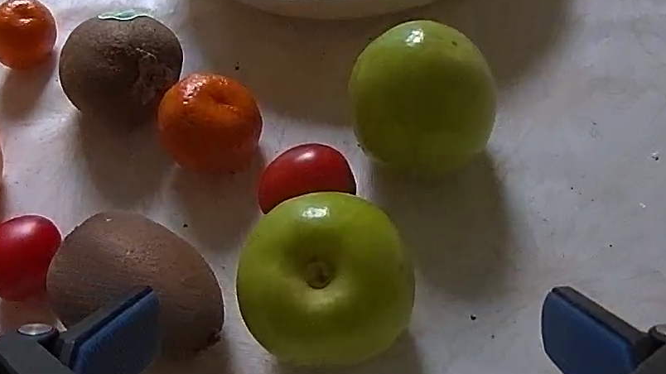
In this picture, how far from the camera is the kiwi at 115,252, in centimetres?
18.6
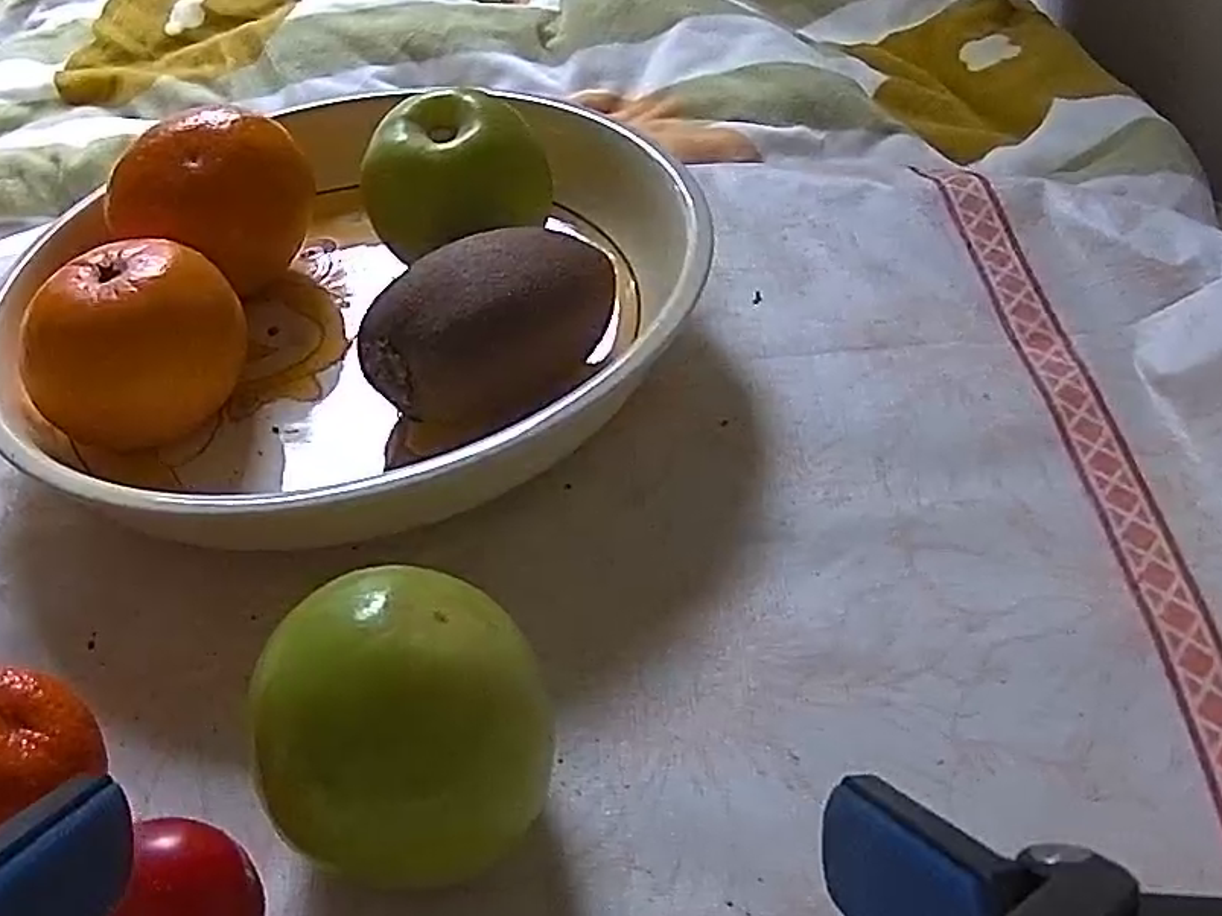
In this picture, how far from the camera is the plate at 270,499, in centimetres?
22.7
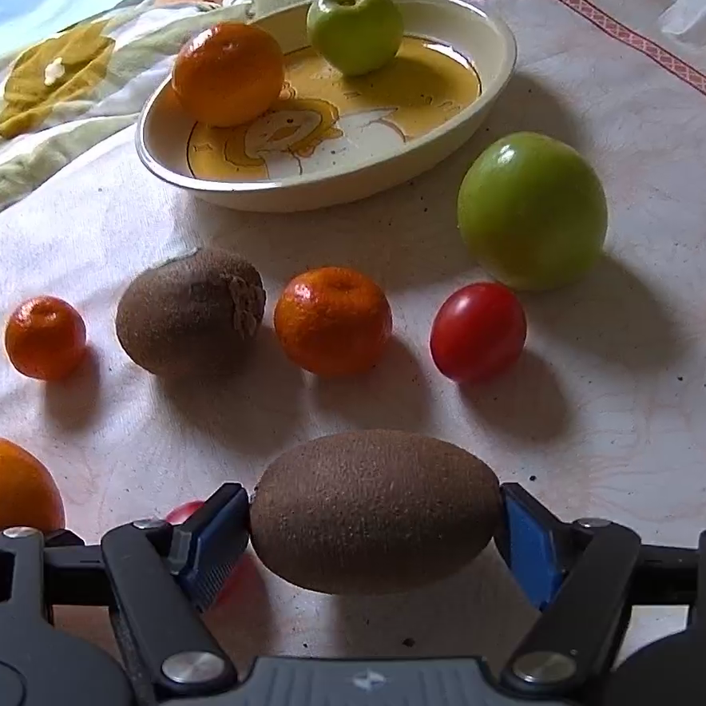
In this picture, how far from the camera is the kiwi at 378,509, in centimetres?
11.8
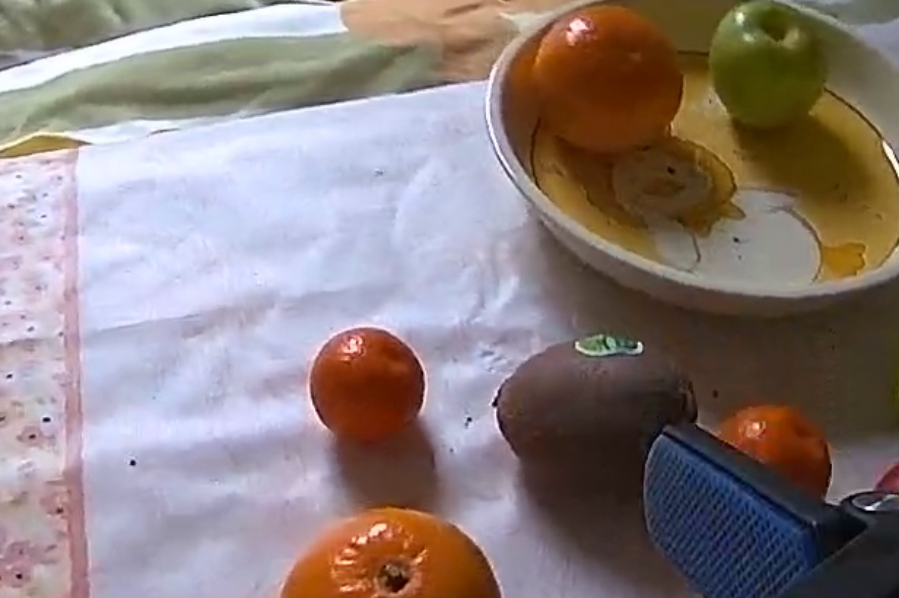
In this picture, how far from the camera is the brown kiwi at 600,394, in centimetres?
31.3
